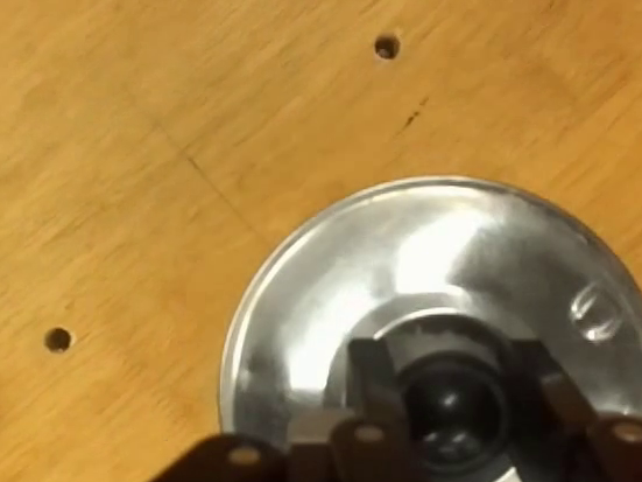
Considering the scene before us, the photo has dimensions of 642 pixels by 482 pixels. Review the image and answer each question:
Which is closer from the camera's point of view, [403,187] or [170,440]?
[403,187]

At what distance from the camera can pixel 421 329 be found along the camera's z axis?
0.178 m

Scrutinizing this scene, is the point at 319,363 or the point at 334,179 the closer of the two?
the point at 319,363

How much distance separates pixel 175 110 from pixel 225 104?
0.018 meters

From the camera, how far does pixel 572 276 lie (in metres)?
0.181

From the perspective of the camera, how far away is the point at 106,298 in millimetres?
309

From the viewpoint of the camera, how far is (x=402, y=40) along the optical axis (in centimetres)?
31.3

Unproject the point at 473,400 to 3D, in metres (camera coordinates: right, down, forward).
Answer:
(0.030, 0.032, 0.168)

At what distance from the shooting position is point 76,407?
1.011 ft

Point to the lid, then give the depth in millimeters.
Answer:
[323,285], 186 millimeters

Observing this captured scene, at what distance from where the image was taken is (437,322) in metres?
0.179

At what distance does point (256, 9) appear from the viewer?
311mm

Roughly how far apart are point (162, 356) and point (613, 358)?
177 mm

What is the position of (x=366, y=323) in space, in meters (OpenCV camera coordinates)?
(0.010, 0.018, 0.183)

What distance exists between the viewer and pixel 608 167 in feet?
1.034

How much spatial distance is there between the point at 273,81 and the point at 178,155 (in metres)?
0.043

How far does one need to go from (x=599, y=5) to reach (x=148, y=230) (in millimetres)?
181
